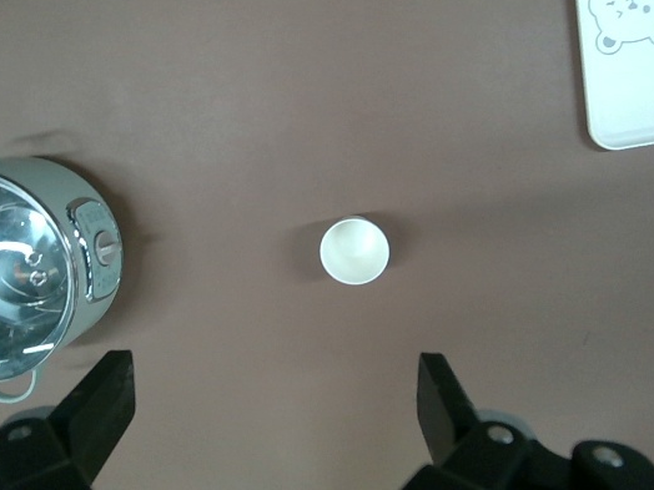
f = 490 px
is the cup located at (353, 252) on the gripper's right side yes
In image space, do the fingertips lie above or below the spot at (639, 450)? above
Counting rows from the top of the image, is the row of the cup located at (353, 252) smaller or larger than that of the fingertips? smaller
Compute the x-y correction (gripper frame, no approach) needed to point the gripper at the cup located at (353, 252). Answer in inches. 2.5 to the right / 1.4 down
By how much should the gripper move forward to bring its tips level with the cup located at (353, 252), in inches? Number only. 15.1
